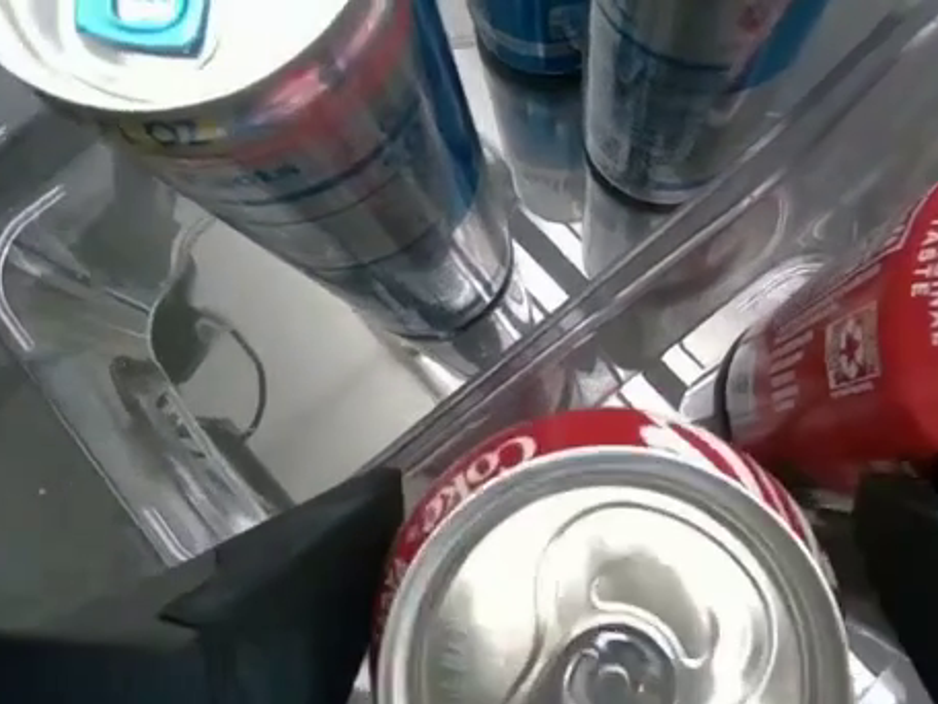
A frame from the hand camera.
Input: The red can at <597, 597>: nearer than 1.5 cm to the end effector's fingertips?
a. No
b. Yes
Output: a
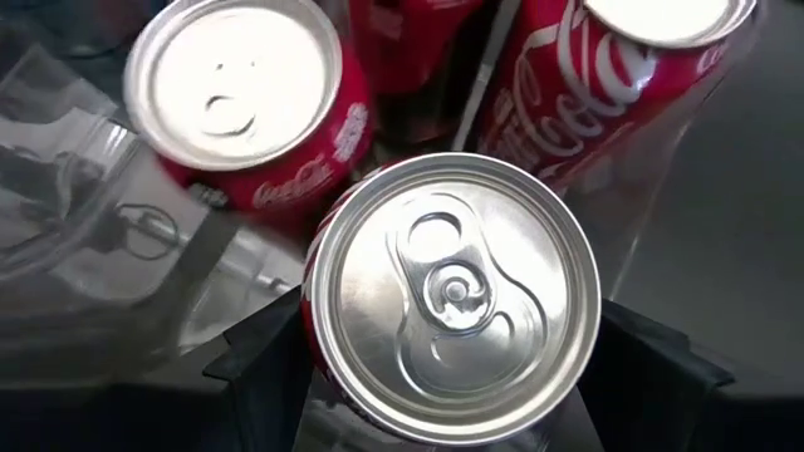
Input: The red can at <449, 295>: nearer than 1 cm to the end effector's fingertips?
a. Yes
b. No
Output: b
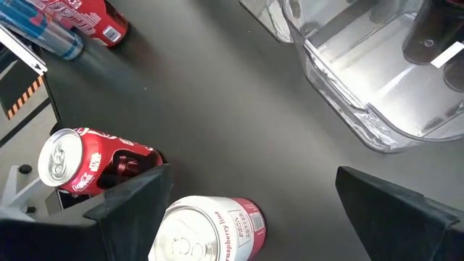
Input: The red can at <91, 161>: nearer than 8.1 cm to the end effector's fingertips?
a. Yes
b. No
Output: b
